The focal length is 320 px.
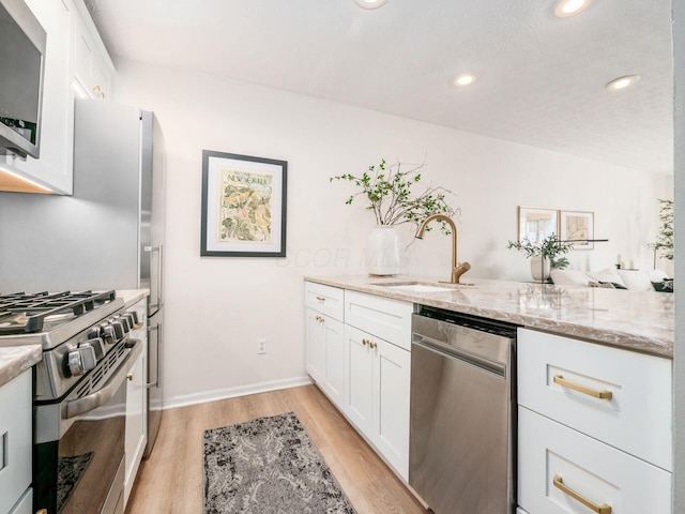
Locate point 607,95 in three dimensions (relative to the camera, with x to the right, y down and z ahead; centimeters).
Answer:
(226, -138, 271)

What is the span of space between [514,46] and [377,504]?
2.70m

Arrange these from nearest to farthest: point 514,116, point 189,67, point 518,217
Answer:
point 189,67
point 514,116
point 518,217

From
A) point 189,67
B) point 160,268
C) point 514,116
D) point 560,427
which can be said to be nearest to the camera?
point 560,427

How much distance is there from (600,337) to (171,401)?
99.0 inches

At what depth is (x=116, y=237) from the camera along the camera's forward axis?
155 centimetres

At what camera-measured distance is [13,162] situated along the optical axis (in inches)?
43.2

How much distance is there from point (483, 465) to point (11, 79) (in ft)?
6.23

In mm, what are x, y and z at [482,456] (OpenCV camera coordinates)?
(436, 623, 993)

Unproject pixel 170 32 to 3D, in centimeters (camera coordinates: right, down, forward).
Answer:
(-105, -137, 194)

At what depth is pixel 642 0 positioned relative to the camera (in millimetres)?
1671

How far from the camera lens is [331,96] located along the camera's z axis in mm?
2740

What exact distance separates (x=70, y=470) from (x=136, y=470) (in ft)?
2.78

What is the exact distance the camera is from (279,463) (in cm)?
163

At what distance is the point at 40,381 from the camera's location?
657 millimetres

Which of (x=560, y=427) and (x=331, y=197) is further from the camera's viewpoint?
(x=331, y=197)

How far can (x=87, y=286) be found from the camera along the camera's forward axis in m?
1.51

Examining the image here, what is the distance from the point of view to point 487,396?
98 cm

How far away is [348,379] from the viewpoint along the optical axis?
188cm

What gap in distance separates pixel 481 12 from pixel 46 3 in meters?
2.05

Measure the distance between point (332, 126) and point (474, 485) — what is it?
2.65 m

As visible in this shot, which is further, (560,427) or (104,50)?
(104,50)

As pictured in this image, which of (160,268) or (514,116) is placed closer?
(160,268)
